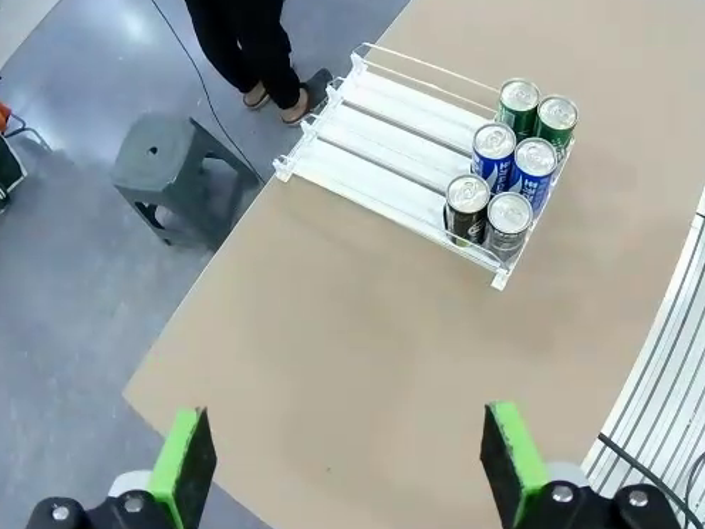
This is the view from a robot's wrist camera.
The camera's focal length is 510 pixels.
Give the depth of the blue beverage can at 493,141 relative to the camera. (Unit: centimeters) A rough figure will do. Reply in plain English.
The blue beverage can at 493,141 is at a depth of 58 cm.
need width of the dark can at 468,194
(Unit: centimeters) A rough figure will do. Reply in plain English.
For the dark can at 468,194, the width is 5 cm.
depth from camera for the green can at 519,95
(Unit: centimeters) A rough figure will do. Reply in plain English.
In camera coordinates, the green can at 519,95 has a depth of 60 cm.
